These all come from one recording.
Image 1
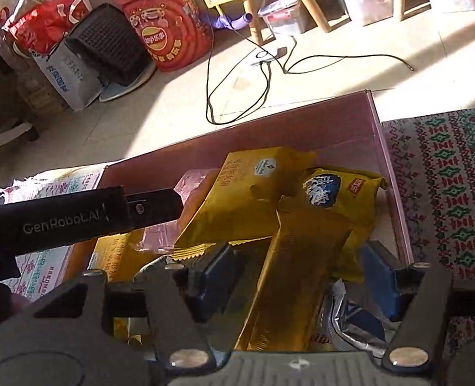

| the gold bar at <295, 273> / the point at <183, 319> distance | 120 mm |
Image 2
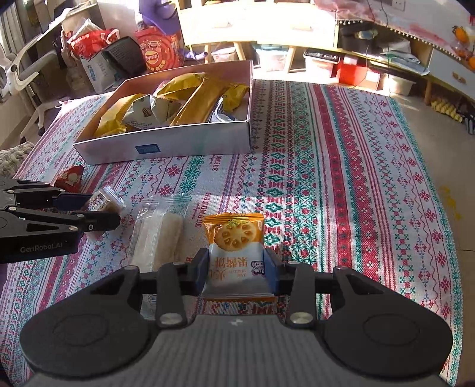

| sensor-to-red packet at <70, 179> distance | 246 mm |
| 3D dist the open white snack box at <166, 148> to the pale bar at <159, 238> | 122 mm |
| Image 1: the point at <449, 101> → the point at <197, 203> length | 656 mm |
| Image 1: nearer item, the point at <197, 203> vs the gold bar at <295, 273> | The gold bar at <295, 273> |
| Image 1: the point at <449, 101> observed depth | 679 mm |
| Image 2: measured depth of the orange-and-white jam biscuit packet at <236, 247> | 144 mm |
